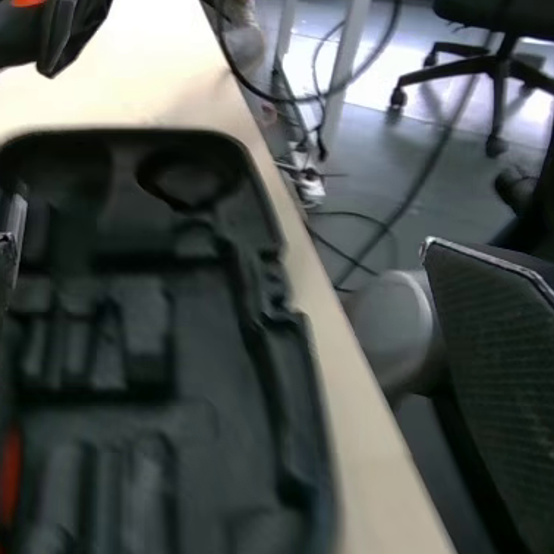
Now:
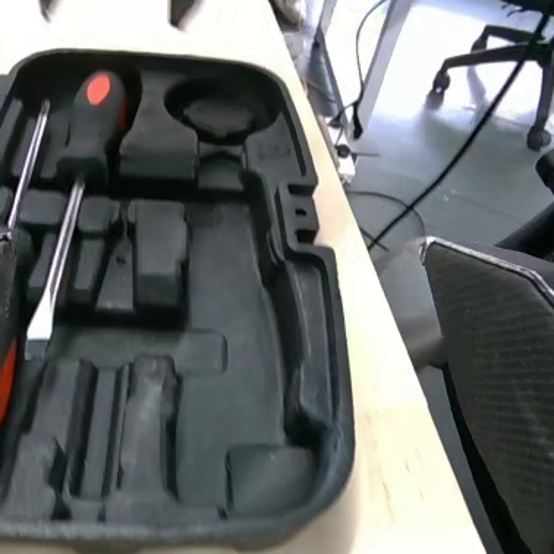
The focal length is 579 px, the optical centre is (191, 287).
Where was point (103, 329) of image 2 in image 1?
[97, 408]
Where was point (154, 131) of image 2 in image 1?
[128, 206]
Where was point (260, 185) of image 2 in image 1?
[233, 252]
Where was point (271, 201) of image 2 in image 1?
[245, 268]
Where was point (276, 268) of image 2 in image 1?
[255, 334]
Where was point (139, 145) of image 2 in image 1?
[116, 222]
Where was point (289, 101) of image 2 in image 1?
[253, 165]
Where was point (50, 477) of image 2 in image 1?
out of view
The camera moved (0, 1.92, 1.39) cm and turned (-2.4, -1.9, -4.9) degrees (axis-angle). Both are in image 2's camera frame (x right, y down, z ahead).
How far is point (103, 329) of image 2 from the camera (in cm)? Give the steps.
In image 1: (97, 408)
Lens distortion: small
Without the rotation = (97, 408) rotated by (2.4, 1.9, 4.9) degrees = (108, 375)
Shift in y = 375 − 329 = 46 px
Pixels from centre = 375 − 287 = 88 px
Depth = (focal length × move down − pixels from centre × move ahead) ÷ shift = (579 × 1.92 − 88 × 1.39) ÷ 46 = (1111.68 − 122.32) ÷ 46 = 989.36 ÷ 46 = 21.5 cm
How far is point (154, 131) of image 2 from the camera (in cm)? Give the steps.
In image 1: (128, 206)
Lens distortion: small
Without the rotation = (128, 206) rotated by (2.4, 1.9, 4.9) degrees = (155, 177)
Shift in y = 177 − 131 = 46 px
Pixels from centre = 177 − 287 = -110 px
Depth = (focal length × move down − pixels from centre × move ahead) ÷ shift = (579 × 1.92 − (-110) × 1.39) ÷ 46 = (1111.68 − (-152.9)) ÷ 46 = 1264.58 ÷ 46 = 27.5 cm
